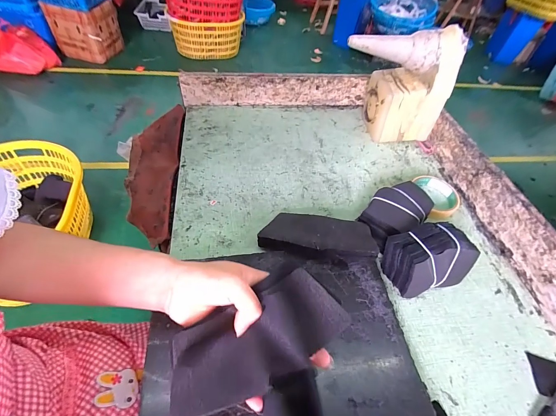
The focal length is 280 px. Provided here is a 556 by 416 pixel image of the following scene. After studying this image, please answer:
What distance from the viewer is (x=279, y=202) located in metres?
0.489

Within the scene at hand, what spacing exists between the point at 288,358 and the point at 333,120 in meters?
0.555

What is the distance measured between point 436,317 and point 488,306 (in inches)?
3.41

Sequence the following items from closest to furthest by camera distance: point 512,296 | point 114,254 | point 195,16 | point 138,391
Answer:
1. point 114,254
2. point 138,391
3. point 512,296
4. point 195,16

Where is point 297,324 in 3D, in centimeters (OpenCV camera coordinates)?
(1.8, 10.8, 26.1)

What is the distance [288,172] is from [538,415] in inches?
18.36

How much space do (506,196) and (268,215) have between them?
0.390m

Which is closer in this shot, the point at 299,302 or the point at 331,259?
the point at 299,302

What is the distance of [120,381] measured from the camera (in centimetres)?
33.8

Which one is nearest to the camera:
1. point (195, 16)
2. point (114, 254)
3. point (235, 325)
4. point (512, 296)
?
point (235, 325)

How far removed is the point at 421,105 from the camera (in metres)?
0.550

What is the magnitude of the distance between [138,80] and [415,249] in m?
2.634

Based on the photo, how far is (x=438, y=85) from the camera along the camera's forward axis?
0.524 m

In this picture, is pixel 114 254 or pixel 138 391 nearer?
pixel 114 254

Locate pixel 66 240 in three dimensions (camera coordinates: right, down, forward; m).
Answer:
(-0.219, 0.034, 0.294)

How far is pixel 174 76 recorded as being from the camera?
237.8 centimetres

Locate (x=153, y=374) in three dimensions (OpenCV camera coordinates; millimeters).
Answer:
(-130, 174, 296)

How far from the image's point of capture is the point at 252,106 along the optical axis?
675 mm

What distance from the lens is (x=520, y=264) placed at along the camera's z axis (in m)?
0.437

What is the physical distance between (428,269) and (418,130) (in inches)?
14.03

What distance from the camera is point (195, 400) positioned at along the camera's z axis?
22.9 cm

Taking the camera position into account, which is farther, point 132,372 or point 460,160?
point 460,160

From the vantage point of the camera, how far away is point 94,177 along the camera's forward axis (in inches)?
60.99
